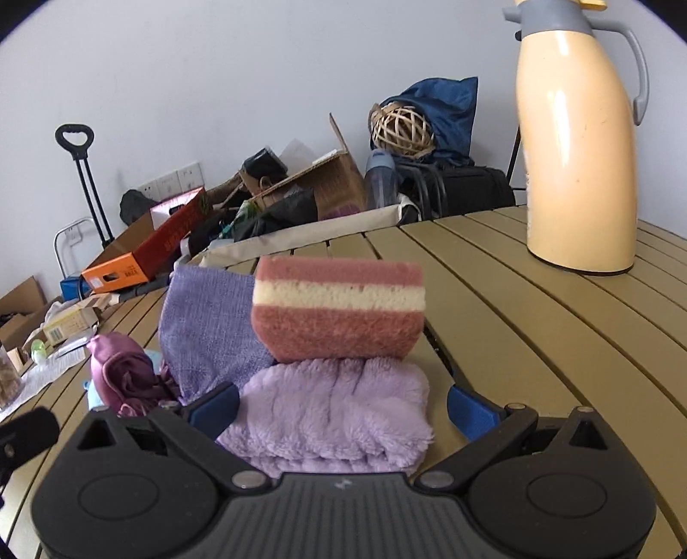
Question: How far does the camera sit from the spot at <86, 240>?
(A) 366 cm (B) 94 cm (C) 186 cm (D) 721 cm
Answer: B

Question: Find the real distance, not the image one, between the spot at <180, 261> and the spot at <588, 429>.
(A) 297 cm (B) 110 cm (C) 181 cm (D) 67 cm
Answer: D

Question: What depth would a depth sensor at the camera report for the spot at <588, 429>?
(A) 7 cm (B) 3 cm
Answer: A

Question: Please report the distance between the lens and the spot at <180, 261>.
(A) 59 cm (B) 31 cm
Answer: A

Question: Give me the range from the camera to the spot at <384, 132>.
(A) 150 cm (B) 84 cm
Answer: B

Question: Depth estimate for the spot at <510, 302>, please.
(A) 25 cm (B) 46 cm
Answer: A

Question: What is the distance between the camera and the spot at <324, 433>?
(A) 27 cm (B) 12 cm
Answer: B

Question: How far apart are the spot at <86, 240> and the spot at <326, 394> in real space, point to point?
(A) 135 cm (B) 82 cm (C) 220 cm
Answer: A

